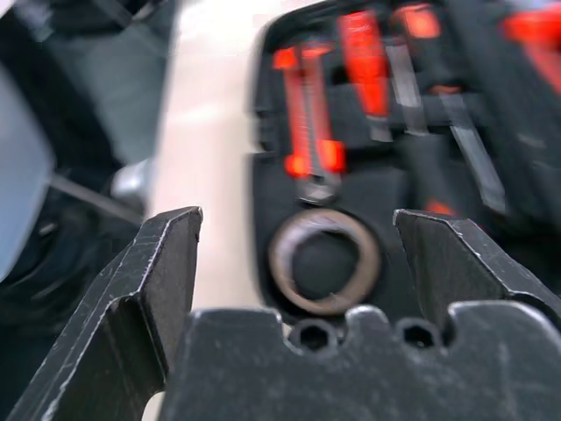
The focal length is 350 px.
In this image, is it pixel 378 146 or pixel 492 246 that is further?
pixel 378 146

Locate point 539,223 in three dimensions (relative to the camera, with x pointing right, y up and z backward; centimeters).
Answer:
(11.6, -0.7, -15.3)

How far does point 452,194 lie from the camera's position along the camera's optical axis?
16.5cm

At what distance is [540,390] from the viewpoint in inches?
1.61

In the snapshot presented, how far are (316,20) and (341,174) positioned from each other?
14.6cm

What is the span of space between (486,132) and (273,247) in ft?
0.416

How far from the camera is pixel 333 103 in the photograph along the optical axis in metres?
0.219

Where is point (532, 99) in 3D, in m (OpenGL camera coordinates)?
(0.128, 0.054, -0.174)

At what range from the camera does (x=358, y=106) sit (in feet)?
0.693

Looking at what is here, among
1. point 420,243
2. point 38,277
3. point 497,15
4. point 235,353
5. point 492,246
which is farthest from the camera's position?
point 38,277

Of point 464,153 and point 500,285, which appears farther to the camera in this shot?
point 464,153

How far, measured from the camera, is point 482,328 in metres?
0.049

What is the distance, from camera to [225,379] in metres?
0.043

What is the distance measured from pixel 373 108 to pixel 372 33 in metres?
0.072

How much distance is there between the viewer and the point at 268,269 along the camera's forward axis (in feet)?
0.556

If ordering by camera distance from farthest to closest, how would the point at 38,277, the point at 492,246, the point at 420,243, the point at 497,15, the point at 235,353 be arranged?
the point at 38,277, the point at 497,15, the point at 420,243, the point at 492,246, the point at 235,353

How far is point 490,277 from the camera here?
6.2 cm

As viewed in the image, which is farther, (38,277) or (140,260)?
(38,277)

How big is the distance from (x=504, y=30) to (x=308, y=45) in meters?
0.123

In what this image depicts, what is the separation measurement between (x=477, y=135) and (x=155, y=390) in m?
0.187

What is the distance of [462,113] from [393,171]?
52 millimetres

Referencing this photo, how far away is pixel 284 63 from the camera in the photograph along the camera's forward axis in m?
0.248

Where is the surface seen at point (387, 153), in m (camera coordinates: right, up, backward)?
(0.062, 0.030, -0.196)
